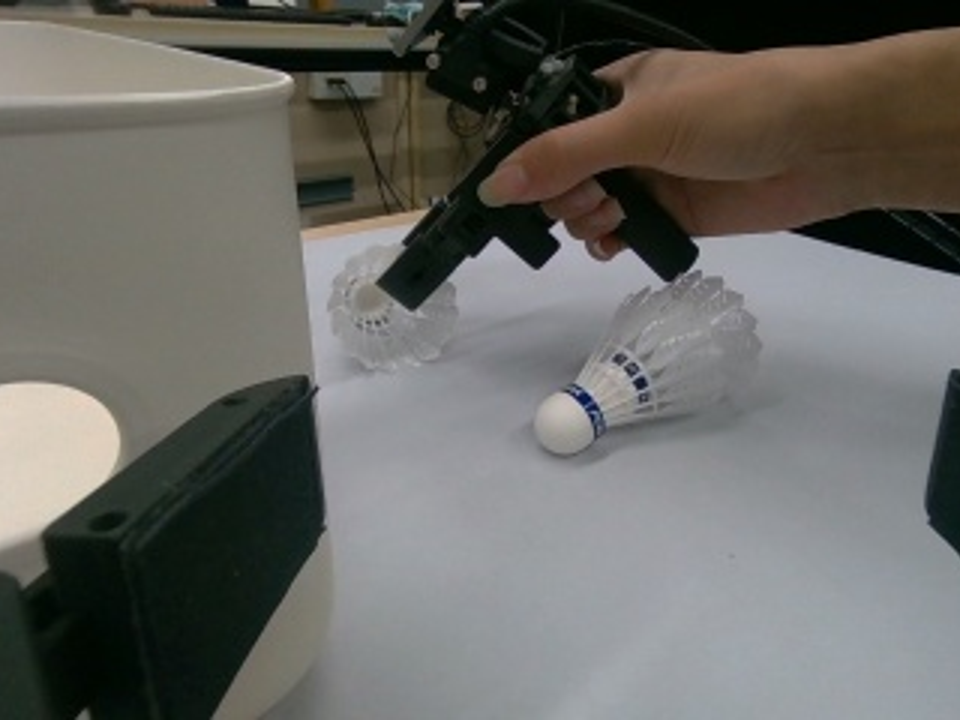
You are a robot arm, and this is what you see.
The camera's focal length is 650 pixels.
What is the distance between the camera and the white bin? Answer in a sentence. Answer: The white bin sits 0.094 meters from the camera.
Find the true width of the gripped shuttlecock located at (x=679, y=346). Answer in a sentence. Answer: A grasp on the gripped shuttlecock located at (x=679, y=346) requires a jaw opening of about 0.051 meters.
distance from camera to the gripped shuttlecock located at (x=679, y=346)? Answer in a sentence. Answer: The gripped shuttlecock located at (x=679, y=346) lies at roughly 0.287 meters from the camera.
